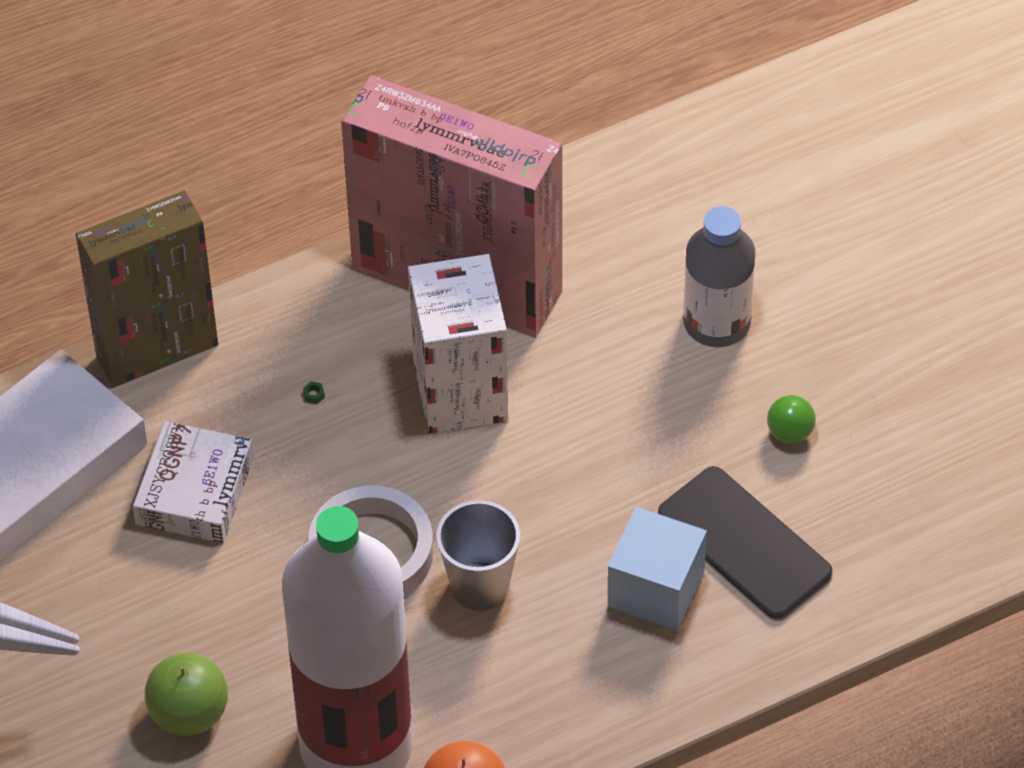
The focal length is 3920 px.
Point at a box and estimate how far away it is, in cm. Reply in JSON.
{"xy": [459, 343], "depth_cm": 311.0}
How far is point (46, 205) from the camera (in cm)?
431.9
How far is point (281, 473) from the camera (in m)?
3.185
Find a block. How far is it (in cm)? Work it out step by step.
Location: (656, 568)
Opposite edges: (639, 616), (673, 519)
Apparent size = sqrt((673 - 639)^2 + (616 - 519)^2) = 103 px
Physical size: about 8.2 cm
Depth = focal length * physical size / apparent size = 3920 * 8.2 / 103 = 312.1 cm
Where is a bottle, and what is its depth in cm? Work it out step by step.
Location: (719, 280)
Opposite edges: (685, 274), (753, 278)
Apparent size = sqrt((753 - 685)^2 + (278 - 274)^2) = 68 px
Physical size: about 5.5 cm
Depth = focal length * physical size / apparent size = 3920 * 5.5 / 68 = 317.1 cm
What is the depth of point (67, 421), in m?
3.173
